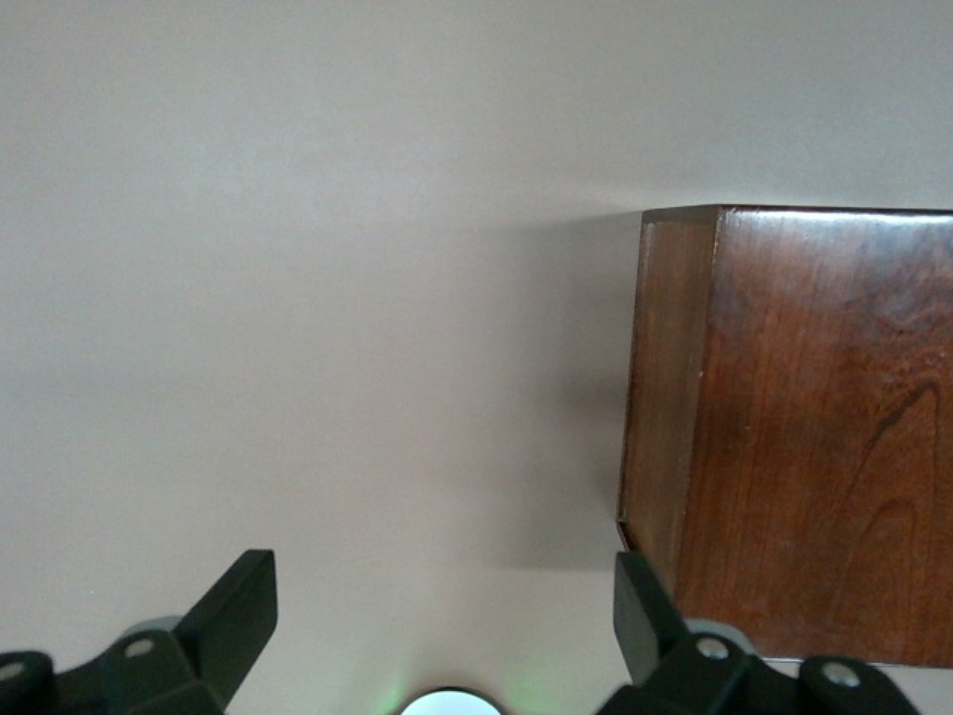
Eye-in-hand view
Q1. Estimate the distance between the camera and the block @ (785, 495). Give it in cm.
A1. 41.6 centimetres

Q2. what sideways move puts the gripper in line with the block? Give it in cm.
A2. right: 23.1 centimetres

